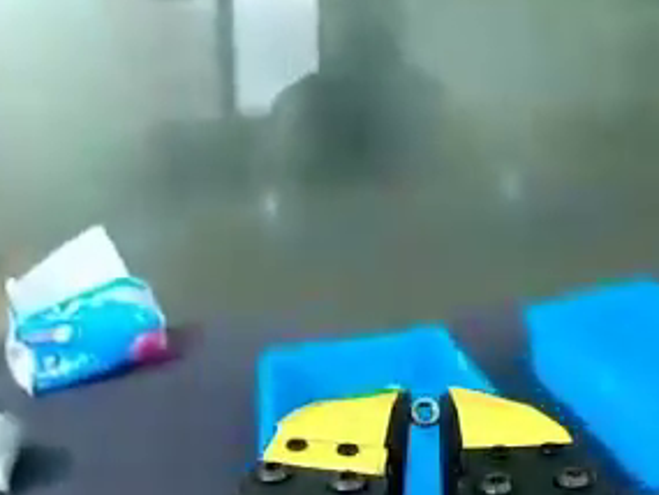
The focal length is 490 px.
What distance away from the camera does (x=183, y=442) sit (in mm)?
313

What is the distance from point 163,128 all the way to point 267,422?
0.296 metres

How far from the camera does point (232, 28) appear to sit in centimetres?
41.2

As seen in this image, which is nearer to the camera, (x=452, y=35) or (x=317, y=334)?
(x=452, y=35)

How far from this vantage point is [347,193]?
0.458 meters

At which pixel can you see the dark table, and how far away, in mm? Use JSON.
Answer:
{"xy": [135, 459], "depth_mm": 296}

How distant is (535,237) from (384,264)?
0.527 ft

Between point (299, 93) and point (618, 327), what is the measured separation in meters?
0.335

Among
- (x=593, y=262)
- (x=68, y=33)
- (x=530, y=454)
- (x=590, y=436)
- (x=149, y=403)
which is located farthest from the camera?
(x=593, y=262)

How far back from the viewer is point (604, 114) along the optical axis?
44.5 centimetres

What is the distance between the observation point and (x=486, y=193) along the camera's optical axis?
1.522 ft

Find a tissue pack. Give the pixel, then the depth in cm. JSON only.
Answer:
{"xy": [84, 331], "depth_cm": 36.7}

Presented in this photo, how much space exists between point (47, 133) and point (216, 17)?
20.8cm

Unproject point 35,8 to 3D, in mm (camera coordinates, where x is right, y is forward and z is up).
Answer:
(-315, 394, 224)

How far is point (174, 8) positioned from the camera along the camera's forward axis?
0.404m

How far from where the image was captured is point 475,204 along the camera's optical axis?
46.6 centimetres

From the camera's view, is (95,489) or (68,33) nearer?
(95,489)

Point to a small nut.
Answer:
(424, 408)

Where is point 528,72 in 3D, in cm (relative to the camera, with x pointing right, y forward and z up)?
(19.2, 43.2, 17.1)

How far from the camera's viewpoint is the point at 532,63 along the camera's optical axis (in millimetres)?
429
